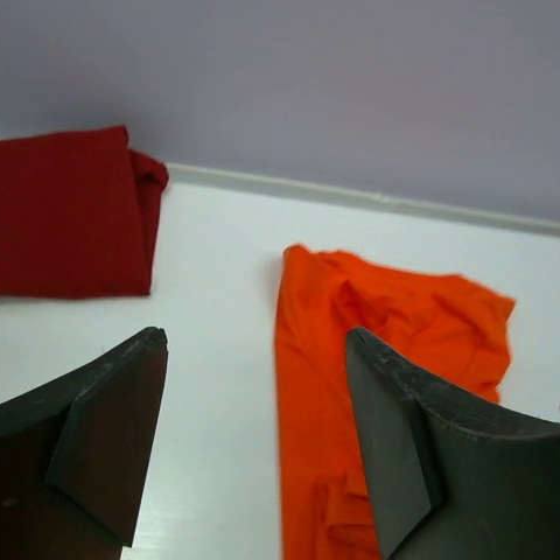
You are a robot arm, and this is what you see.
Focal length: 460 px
the cloth at pixel column 443, row 321 horizontal offset from tool tip (millimetres): 202 to the right
end effector to the cloth at pixel column 443, row 321 axial (millimetres): 217
